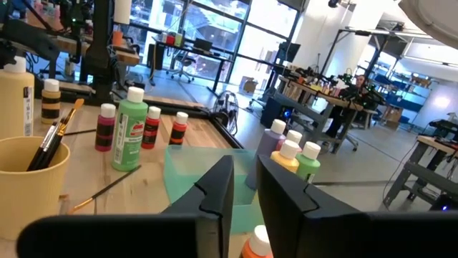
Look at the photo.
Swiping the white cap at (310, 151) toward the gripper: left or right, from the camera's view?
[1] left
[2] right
[1] left

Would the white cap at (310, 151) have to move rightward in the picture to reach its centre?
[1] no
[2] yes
[1] no

